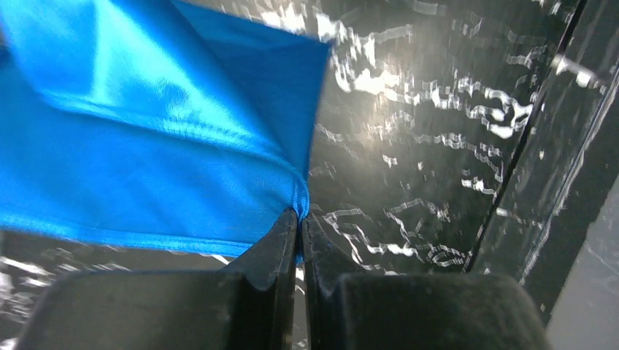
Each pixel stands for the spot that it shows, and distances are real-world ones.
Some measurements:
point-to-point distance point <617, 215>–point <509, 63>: 22.8 centimetres
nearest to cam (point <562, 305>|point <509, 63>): point <509, 63>
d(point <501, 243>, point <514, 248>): 1.8 centimetres
